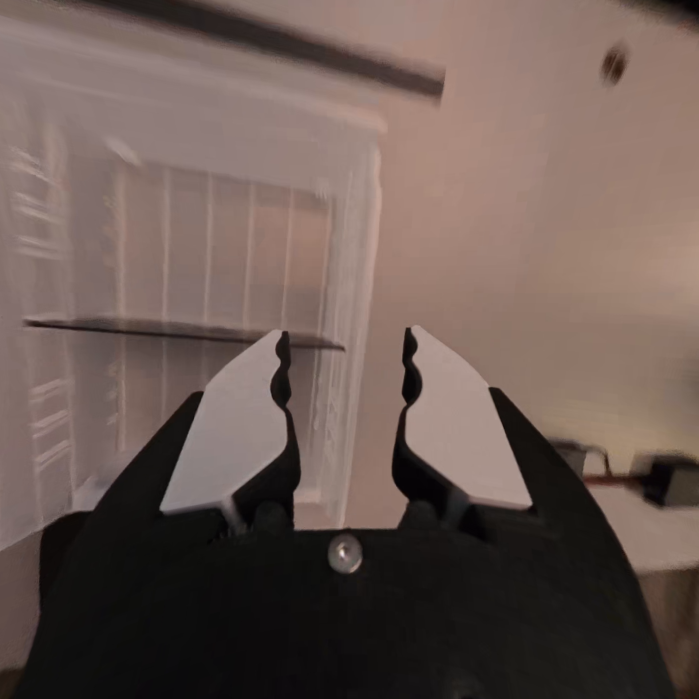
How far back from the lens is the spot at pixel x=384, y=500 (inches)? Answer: Approx. 13.6 in
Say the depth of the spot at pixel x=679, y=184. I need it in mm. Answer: Approx. 387 mm
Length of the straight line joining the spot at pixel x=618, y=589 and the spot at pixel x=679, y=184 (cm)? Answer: Approx. 57.8 cm
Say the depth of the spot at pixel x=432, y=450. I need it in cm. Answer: Approx. 7.2 cm
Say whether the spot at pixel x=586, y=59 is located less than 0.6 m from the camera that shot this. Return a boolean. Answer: True
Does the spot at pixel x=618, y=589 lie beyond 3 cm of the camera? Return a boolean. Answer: True
